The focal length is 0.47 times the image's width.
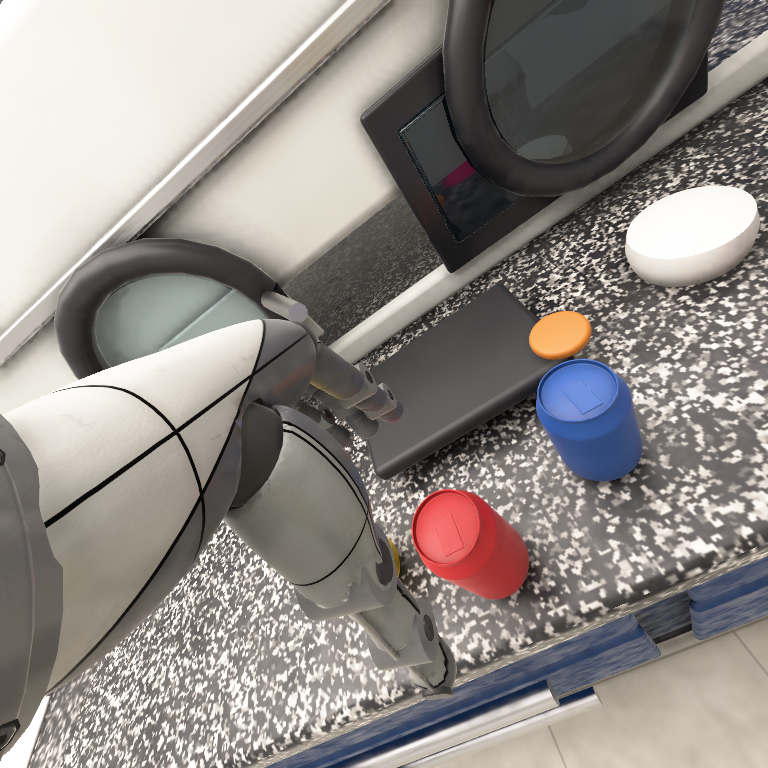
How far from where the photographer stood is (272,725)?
345 millimetres

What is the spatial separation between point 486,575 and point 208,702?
1.159 feet

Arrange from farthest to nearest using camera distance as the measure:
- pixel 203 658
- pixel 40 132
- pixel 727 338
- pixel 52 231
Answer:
pixel 203 658, pixel 52 231, pixel 40 132, pixel 727 338

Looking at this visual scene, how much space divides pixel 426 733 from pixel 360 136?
67.2cm

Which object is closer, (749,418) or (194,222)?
(749,418)

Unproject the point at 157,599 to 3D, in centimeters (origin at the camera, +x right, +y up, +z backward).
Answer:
(-3.6, -3.4, -6.1)

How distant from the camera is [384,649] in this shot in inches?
4.69

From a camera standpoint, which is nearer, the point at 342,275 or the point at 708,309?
the point at 708,309

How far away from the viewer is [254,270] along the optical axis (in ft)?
1.375

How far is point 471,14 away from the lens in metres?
0.313

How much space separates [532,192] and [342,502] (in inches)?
17.65

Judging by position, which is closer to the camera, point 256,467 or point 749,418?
point 256,467

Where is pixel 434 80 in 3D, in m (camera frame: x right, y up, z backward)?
(0.048, 0.287, -0.361)

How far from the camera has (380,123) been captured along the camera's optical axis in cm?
37.4

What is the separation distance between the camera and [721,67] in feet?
1.418

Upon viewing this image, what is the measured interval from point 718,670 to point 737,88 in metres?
1.039

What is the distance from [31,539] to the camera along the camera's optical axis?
0.149 feet

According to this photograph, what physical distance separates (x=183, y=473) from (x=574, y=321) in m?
0.349

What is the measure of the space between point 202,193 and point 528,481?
0.427 meters

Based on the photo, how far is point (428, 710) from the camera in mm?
546

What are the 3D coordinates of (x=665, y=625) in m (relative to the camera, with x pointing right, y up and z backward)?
(0.549, -0.471, -0.744)

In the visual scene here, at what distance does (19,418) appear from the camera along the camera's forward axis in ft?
0.189

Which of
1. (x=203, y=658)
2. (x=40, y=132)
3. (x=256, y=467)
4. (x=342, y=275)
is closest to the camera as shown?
(x=256, y=467)
